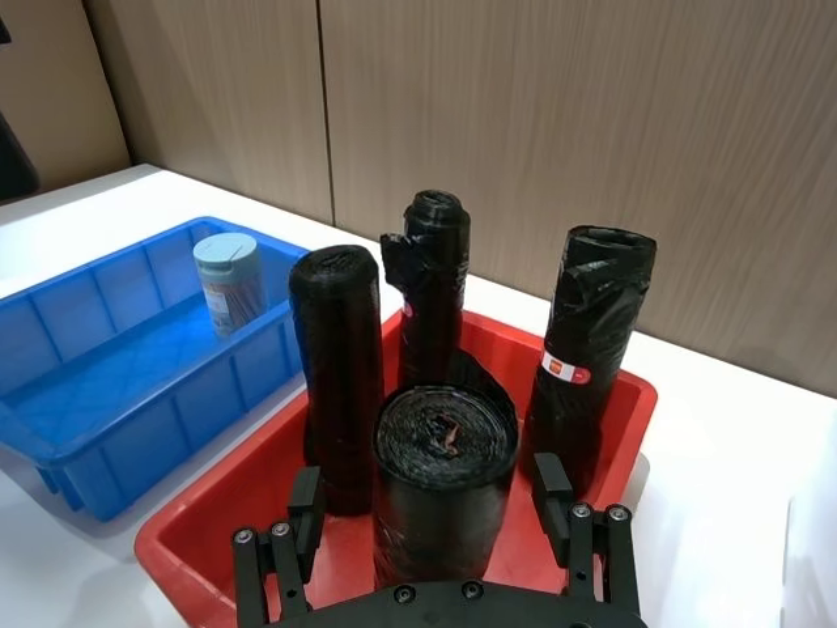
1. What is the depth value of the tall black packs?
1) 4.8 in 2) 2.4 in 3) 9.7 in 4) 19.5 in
3
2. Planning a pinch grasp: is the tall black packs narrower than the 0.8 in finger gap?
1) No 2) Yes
1
